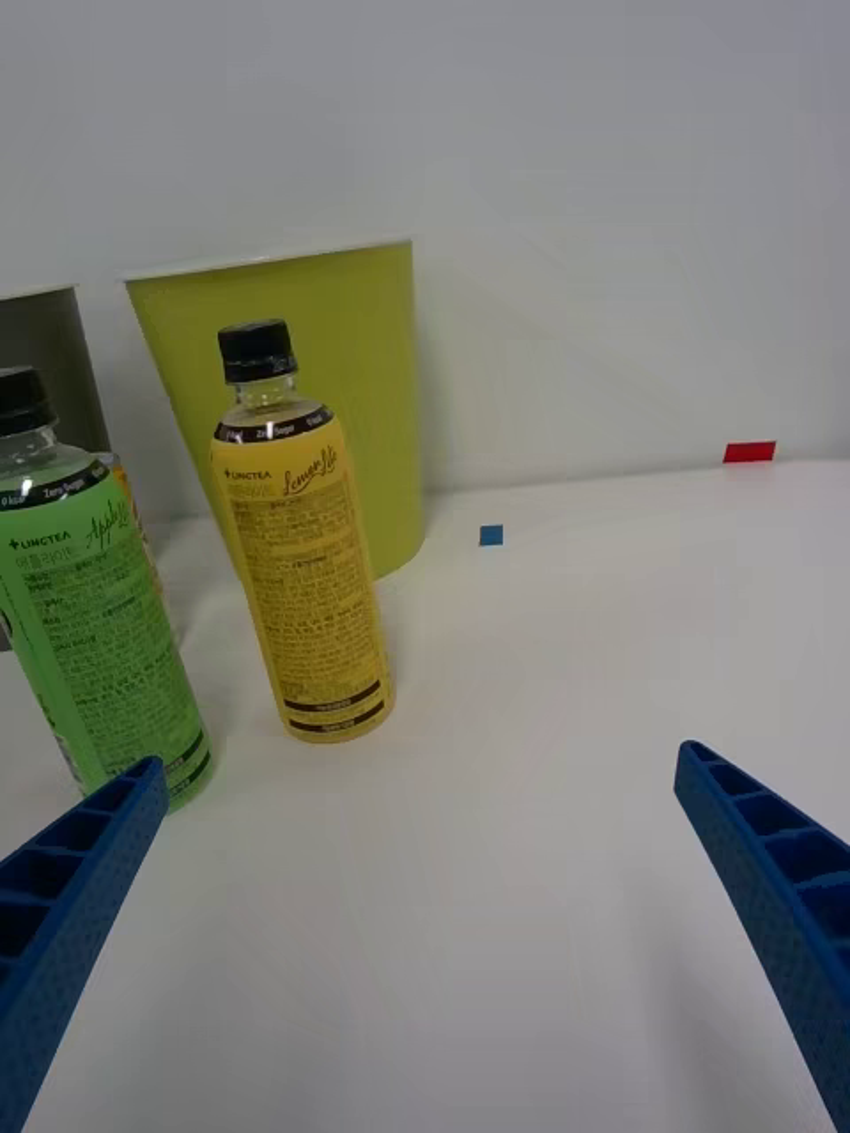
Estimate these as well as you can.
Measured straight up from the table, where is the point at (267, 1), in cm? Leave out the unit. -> 38.9
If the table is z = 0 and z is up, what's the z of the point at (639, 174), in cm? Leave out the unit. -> 24.9
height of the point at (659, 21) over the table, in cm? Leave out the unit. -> 34.2
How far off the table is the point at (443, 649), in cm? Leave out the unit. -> 0.0
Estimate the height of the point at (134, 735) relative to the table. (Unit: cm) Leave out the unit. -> 5.1
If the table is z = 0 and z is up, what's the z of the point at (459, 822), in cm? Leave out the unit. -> 0.0
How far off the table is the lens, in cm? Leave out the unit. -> 24.2
